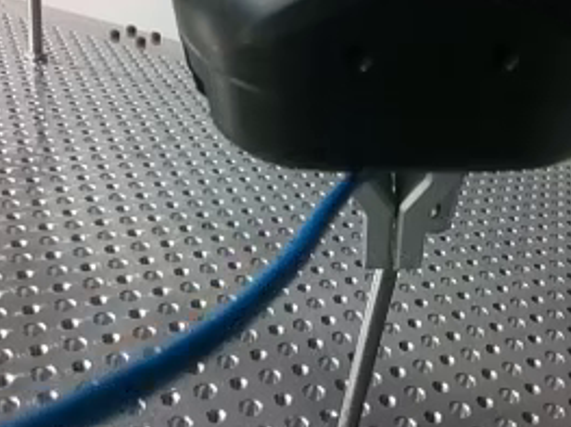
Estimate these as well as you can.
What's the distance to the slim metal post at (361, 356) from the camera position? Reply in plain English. About 9.1 inches.
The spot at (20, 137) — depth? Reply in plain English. Looks like 18.1 inches.
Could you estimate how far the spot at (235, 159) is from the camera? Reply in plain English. It's 18.7 inches away.
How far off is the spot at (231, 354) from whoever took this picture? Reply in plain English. About 11.5 inches from the camera.
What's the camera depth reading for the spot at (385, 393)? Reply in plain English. 11.0 inches or so.
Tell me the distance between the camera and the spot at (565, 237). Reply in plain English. 17.2 inches.
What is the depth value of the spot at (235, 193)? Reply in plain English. Roughly 16.9 inches.
